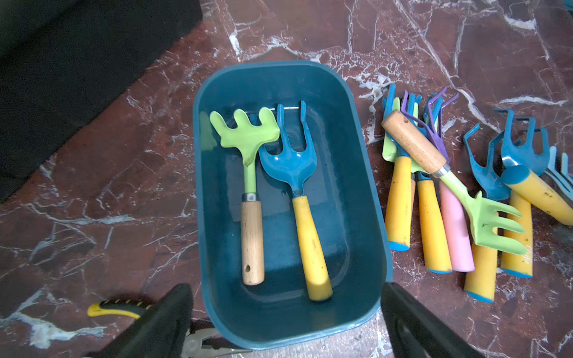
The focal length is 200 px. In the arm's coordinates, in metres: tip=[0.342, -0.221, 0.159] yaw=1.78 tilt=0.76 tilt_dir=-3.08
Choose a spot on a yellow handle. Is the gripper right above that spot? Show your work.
Yellow handle: at (312, 248)
Spot straight below the gripper: (269, 262)
Gap right in the image ≈ 0.042 m
Gap up in the image ≈ 0.016 m
Image right, in the arm's axes = (cos(yaw), sin(yaw)) = (cos(1.78), sin(1.78)) = (-0.208, 0.978)
Image up, in the arm's axes = (-sin(yaw), cos(yaw)) = (-0.978, -0.208)
Move = gap right * image right + gap up * image up = 0.042 * (-0.208, 0.978) + 0.016 * (-0.978, -0.208) = (-0.024, 0.038) m
New position = tip + move = (0.342, -0.221) + (-0.024, 0.038) = (0.318, -0.183) m
Distance to move = sqrt((-0.024)^2 + 0.038^2) = 0.045 m
Lined up (within 0.02 m)? 0.045 >= 0.02, so no
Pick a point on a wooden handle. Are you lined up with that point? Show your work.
Wooden handle: at (252, 242)
Spot straight below the gripper: (269, 262)
Gap right in the image ≈ -0.020 m
Gap up in the image ≈ 0.022 m
Image right, in the arm's axes = (cos(yaw), sin(yaw)) = (cos(1.78), sin(1.78)) = (-0.208, 0.978)
Image up, in the arm's axes = (-sin(yaw), cos(yaw)) = (-0.978, -0.208)
Move = gap right * image right + gap up * image up = -0.020 * (-0.208, 0.978) + 0.022 * (-0.978, -0.208) = (-0.017, -0.024) m
New position = tip + move = (0.342, -0.221) + (-0.017, -0.024) = (0.325, -0.245) m
Distance to move = sqrt((-0.017)^2 + (-0.024)^2) = 0.029 m
Lined up (within 0.02 m)? 0.029 >= 0.02, so no
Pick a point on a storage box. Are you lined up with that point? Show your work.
Storage box: at (350, 154)
Spot straight below the gripper: (269, 262)
Gap right in the image ≈ 0.084 m
Gap up in the image ≈ 0.107 m
Image right, in the arm's axes = (cos(yaw), sin(yaw)) = (cos(1.78), sin(1.78)) = (-0.208, 0.978)
Image up, in the arm's axes = (-sin(yaw), cos(yaw)) = (-0.978, -0.208)
Move = gap right * image right + gap up * image up = 0.084 * (-0.208, 0.978) + 0.107 * (-0.978, -0.208) = (-0.122, 0.060) m
New position = tip + move = (0.342, -0.221) + (-0.122, 0.060) = (0.220, -0.161) m
Distance to move = sqrt((-0.122)^2 + 0.060^2) = 0.136 m
Lined up (within 0.02 m)? 0.136 >= 0.02, so no
